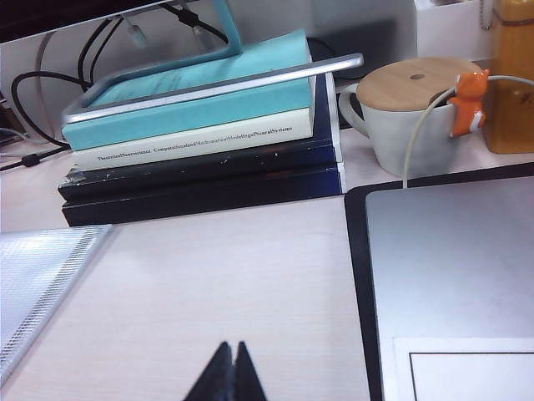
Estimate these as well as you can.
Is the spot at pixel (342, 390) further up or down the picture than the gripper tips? The spot at pixel (342, 390) is further down in the picture.
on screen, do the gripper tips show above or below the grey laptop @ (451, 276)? The gripper tips appear below the grey laptop @ (451, 276) in the 2D image.
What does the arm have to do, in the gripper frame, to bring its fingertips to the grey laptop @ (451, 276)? You'd move 0.113 m right, 0.074 m down and 0.108 m forward.
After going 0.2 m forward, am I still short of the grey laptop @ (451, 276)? no
